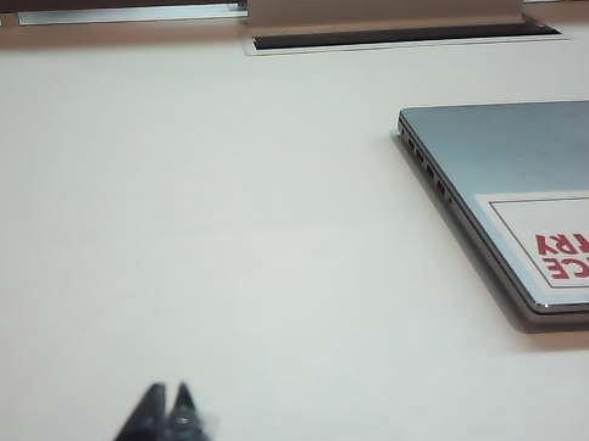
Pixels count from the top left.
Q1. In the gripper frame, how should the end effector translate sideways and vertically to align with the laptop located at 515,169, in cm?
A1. Right by 20.5 cm; down by 9.6 cm

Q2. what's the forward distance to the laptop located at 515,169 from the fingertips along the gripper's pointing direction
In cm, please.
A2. Roughly 27.3 cm

